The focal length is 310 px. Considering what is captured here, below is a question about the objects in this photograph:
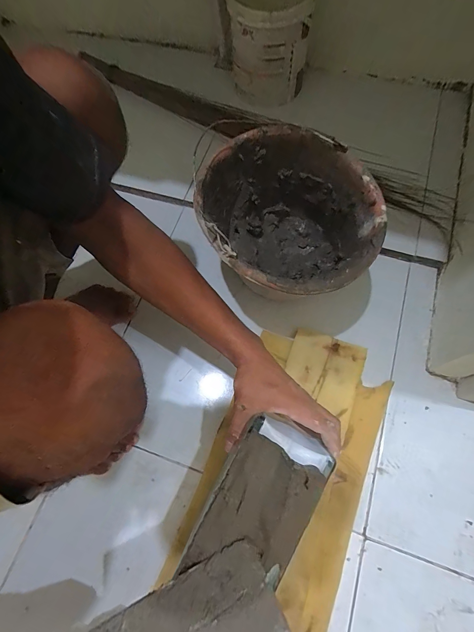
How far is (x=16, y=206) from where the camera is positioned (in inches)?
13.52

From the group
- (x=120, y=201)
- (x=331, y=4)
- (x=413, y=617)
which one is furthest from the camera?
(x=331, y=4)

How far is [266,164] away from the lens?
57.5 centimetres

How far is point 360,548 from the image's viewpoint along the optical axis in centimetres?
47.1

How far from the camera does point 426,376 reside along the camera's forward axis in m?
0.558

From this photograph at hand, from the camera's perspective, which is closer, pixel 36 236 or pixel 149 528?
pixel 36 236

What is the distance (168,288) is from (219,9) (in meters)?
0.801

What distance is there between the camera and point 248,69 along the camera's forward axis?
733mm

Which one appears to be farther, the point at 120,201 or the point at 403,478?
the point at 403,478

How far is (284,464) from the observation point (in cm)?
31.6

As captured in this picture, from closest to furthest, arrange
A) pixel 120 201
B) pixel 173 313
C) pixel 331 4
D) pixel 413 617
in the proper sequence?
pixel 120 201, pixel 173 313, pixel 413 617, pixel 331 4

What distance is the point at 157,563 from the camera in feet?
1.554

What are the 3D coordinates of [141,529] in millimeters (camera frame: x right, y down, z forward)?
(-153, 341, 495)

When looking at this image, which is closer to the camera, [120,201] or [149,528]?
[120,201]

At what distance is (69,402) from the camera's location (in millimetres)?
185

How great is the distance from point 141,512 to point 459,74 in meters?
1.136

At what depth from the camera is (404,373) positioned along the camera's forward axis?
21.94 inches

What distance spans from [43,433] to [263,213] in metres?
0.565

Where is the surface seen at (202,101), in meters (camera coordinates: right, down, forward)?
(-0.083, -0.521, 0.751)

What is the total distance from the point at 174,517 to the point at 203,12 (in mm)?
1076

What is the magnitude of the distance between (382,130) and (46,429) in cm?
122.9

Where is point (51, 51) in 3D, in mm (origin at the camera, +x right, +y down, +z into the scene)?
(-189, -270, 316)

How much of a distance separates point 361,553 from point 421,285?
482 millimetres
